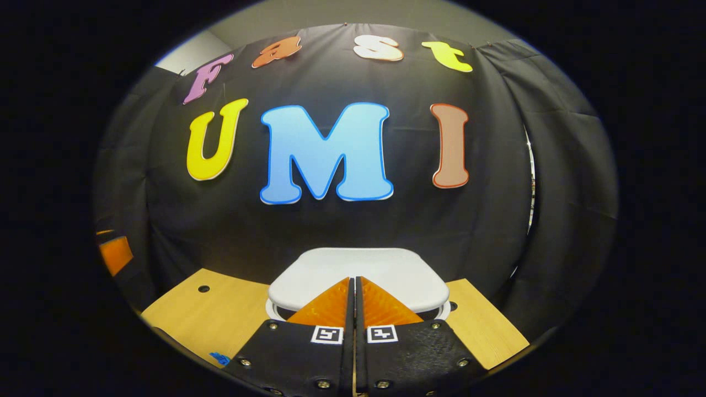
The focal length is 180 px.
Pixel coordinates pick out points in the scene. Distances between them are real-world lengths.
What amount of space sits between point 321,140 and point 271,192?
0.196 meters

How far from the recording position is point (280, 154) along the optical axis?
399mm

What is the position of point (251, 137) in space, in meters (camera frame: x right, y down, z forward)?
(-0.287, -0.211, 0.394)

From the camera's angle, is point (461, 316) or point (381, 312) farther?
point (461, 316)

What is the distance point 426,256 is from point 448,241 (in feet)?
0.303

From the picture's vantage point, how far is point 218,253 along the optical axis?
1.573ft

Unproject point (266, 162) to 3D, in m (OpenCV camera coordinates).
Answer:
(-0.230, -0.122, 0.408)

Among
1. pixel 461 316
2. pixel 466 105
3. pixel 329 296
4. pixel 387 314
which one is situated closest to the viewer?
pixel 387 314

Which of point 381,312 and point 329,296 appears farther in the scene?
point 329,296

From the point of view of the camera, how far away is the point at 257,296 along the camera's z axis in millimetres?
445

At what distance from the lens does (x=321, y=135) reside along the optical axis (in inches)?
15.77

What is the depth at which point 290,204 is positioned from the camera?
43.6cm

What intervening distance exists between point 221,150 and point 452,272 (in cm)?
90.9

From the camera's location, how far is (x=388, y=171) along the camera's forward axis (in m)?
0.435

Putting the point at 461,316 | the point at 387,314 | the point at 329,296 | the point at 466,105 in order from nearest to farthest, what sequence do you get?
1. the point at 387,314
2. the point at 329,296
3. the point at 461,316
4. the point at 466,105

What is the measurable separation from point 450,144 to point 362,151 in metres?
0.270

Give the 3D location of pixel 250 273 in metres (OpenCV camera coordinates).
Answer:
(-0.371, 0.279, 0.504)

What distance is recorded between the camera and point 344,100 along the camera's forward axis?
0.399m

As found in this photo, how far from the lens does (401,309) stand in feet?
0.290

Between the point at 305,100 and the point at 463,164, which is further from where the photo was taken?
the point at 463,164

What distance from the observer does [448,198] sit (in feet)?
1.568

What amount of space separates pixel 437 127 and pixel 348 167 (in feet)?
0.977

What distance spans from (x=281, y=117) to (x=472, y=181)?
1.987 feet
